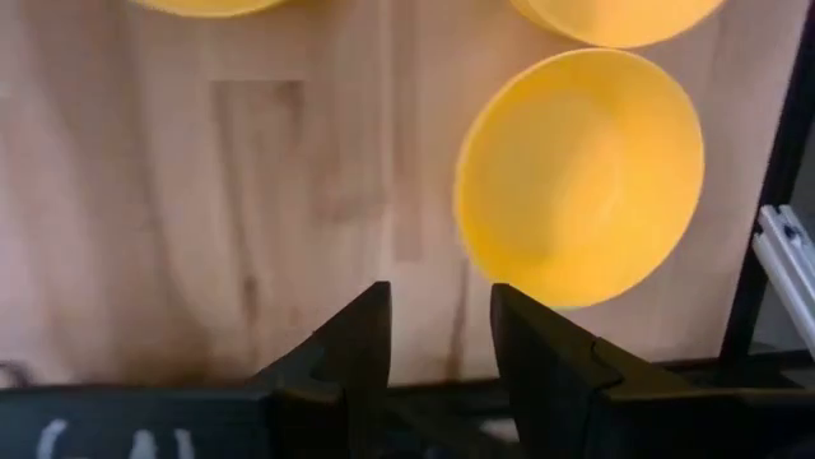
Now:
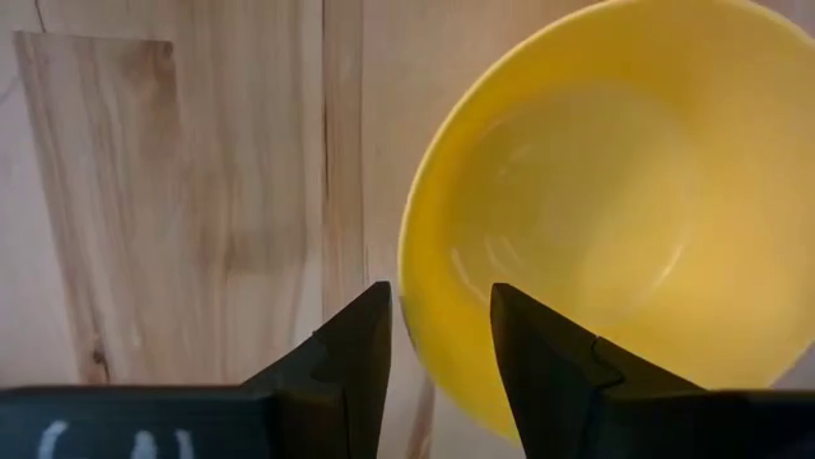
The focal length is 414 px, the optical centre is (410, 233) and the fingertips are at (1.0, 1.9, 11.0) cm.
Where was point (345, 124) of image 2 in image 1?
[406, 123]
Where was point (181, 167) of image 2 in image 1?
[306, 158]
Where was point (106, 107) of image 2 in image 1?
[262, 126]
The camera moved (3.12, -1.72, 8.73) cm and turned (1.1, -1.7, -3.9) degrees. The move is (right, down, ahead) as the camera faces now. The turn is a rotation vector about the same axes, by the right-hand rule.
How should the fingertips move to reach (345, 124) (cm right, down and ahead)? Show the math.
Same point in image 1: (406, 123)
Lens distortion: small
Without the rotation = (406, 123) rotated by (-1.1, 1.7, 3.9) degrees = (425, 132)
Disparity in x = 425 - 345 = 80 px
Pixels from centre = 425 - 410 = 15 px
Depth = (focal length * move right - pixels from centre * move ahead) / disparity = (414 * 3.12 - 15 * 8.73) / 80 = (1291.68 - 130.95) / 80 = 1160.73 / 80 = 14.5 cm
Right of the camera = (x - centre x) * depth / focal length = (345 - 410) * 14.5 / 414 = -2.3 cm
Down from the camera = (y - centre y) * depth / focal length = (124 - 233) * 14.5 / 414 = -3.8 cm
Offset = (right, down, depth) - fingertips = (-2.3, -3.8, 14.5) - (1.0, 1.9, 11.0) = (-3.3, -5.7, 3.5) cm
Between the fingers? no
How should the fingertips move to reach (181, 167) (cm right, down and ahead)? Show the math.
Same point in image 1: (306, 158)
Lens distortion: small
Without the rotation = (306, 158) rotated by (-1.1, 1.7, 3.9) degrees = (324, 160)
Disparity in x = 324 - 181 = 143 px
Pixels from centre = 324 - 410 = -86 px
Depth = (focal length * move right - pixels from centre * move ahead) / disparity = (414 * 3.12 - (-86) * 8.73) / 143 = (1291.68 - (-750.78)) / 143 = 2042.46 / 143 = 14.3 cm
Right of the camera = (x - centre x) * depth / focal length = (181 - 410) * 14.3 / 414 = -7.9 cm
Down from the camera = (y - centre y) * depth / focal length = (167 - 233) * 14.3 / 414 = -2.3 cm
Offset = (right, down, depth) - fingertips = (-7.9, -2.3, 14.3) - (1.0, 1.9, 11.0) = (-8.9, -4.2, 3.3) cm
Between the fingers? no
